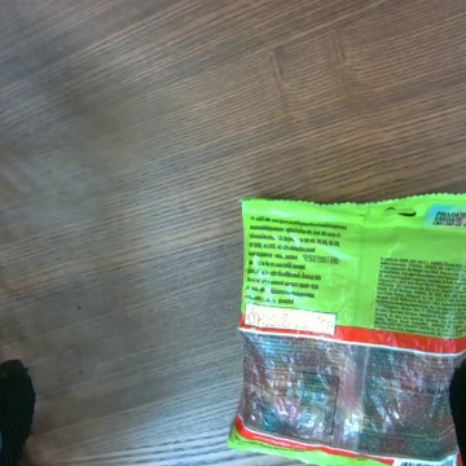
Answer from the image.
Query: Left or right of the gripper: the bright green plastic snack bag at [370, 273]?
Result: right
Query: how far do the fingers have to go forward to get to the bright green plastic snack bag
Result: about 4.7 inches
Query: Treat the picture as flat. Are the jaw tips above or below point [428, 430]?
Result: above
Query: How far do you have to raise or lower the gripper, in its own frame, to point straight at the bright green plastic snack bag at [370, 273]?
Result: down: 1.7 inches
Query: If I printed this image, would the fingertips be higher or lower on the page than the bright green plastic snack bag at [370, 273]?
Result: lower
